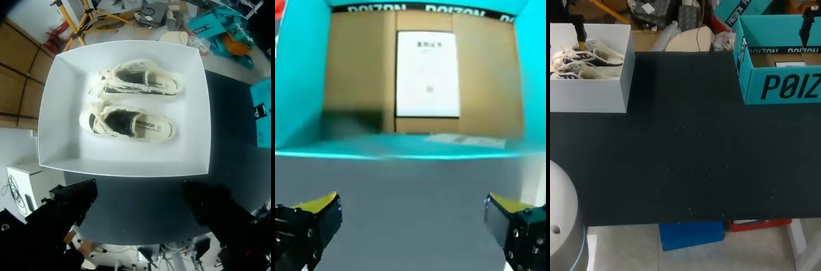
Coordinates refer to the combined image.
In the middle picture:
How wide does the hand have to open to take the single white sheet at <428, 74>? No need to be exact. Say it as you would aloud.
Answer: eleven centimetres
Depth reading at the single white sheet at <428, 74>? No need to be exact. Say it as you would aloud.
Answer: thirty-five centimetres
